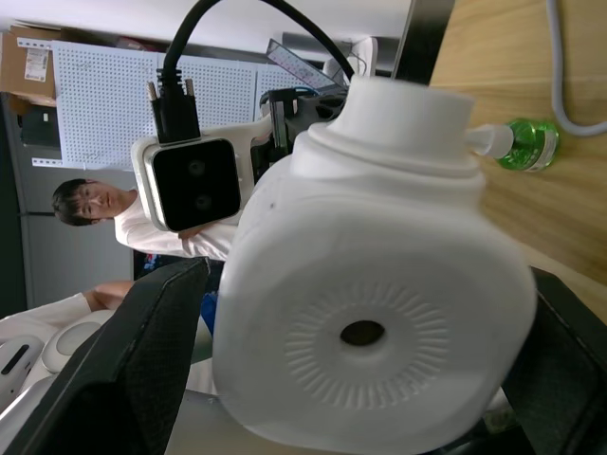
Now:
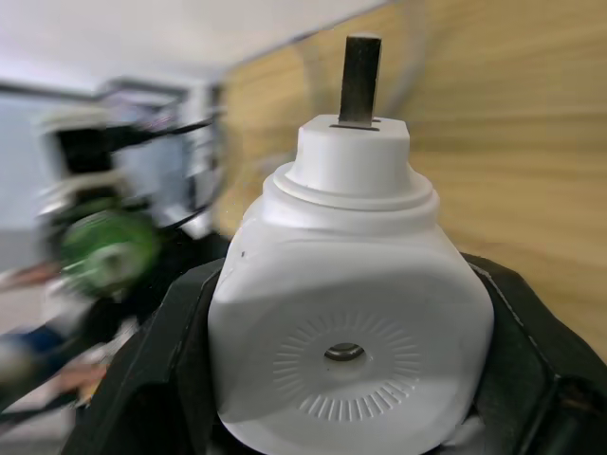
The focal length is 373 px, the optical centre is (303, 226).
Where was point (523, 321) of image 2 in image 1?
on the gripper
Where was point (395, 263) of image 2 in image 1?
moved
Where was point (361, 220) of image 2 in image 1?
moved
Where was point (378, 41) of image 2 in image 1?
moved
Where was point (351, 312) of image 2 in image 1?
moved
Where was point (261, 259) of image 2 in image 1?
moved
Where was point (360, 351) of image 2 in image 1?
on the gripper
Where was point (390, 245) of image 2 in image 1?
moved
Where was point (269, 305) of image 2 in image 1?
moved
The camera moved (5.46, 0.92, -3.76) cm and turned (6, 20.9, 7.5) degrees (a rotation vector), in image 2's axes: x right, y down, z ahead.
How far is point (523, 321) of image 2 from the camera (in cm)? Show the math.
Same point in image 1: it moves with the camera, so can't triangulate
Depth by eye: about 6.3 cm
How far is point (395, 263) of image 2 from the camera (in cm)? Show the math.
Same point in image 1: it moved, so can't triangulate
Depth by eye: about 6.3 cm
